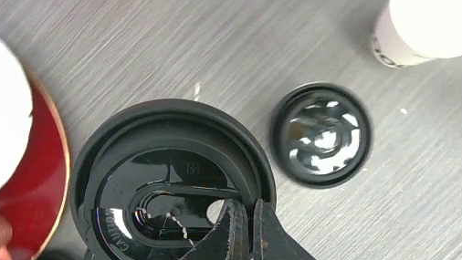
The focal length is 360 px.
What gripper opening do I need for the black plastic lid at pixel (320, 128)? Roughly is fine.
About 8cm.

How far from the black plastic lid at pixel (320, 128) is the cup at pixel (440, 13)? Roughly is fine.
About 14cm, straight-line.

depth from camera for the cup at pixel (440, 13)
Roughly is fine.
It's 30cm away.

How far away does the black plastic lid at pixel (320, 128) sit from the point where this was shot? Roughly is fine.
29cm.

